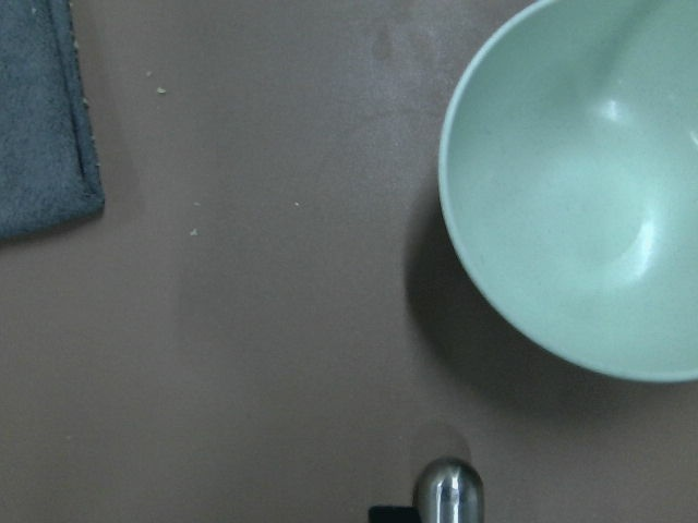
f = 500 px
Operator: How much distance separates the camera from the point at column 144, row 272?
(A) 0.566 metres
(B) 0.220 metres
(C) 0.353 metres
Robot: B
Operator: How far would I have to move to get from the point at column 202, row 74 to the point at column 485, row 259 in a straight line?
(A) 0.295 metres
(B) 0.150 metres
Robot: B
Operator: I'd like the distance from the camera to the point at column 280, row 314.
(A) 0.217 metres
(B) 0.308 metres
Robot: A
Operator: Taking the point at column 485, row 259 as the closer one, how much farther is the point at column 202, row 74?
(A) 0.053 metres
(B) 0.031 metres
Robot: B
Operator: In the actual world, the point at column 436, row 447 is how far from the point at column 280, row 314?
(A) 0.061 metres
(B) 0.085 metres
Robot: B
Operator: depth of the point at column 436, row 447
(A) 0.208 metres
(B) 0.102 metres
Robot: A
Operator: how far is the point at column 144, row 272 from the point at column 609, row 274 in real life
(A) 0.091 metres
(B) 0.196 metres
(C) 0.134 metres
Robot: B
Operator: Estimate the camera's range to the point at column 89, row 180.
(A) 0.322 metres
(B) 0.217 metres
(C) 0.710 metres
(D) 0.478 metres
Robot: B
